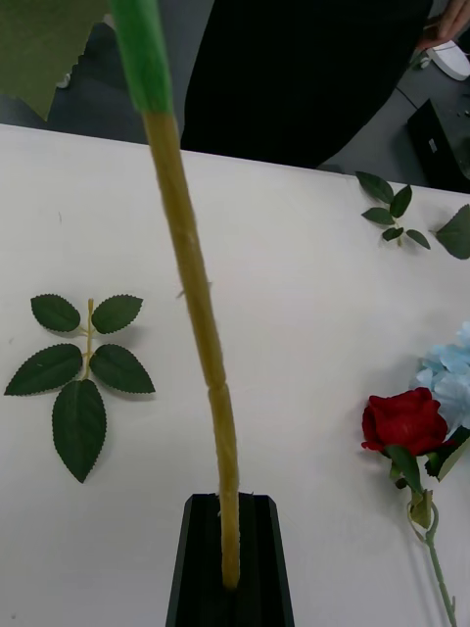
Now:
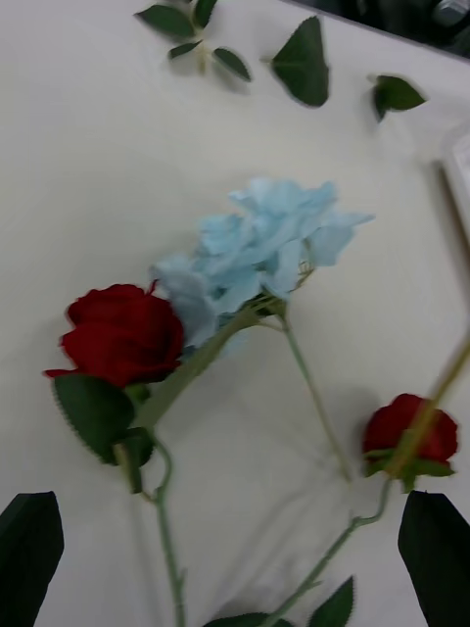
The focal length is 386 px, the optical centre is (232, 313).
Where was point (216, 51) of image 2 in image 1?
[408, 231]
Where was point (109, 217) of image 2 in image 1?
[368, 344]
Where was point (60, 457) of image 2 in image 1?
[366, 502]
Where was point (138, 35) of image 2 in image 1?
[364, 227]
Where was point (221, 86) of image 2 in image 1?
[410, 253]
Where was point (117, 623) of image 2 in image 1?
out of view
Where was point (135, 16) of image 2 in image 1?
[361, 215]
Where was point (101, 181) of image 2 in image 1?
[361, 321]
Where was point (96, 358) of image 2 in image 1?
[408, 435]
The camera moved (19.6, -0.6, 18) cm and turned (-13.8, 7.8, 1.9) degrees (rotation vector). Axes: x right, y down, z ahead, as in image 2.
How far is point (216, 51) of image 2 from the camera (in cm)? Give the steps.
Match in image 1: (408, 231)
Lens distortion: small
With the camera's turn undone = (408, 231) rotated by (13.8, -7.8, -1.9) degrees = (355, 128)
Shift in x = 355 - 216 = 139 px
Pixels from centre = 355 - 232 = 123 px
Depth = (focal length * move right - pixels from centre * move ahead) / shift = (386 * 19.6 - 123 * 18) / 139 = (7565.6 - 2214) / 139 = 5351.6 / 139 = 38.5 cm
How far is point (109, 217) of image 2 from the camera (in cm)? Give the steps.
Match in image 1: (368, 344)
Lens distortion: small
With the camera's turn undone = (368, 344) rotated by (13.8, -7.8, -1.9) degrees = (312, 247)
Shift in x = 312 - 109 = 203 px
Pixels from centre = 312 - 232 = 80 px
Depth = (focal length * move right - pixels from centre * move ahead) / shift = (386 * 19.6 - 80 * 18) / 203 = (7565.6 - 1440) / 203 = 6125.6 / 203 = 30.2 cm
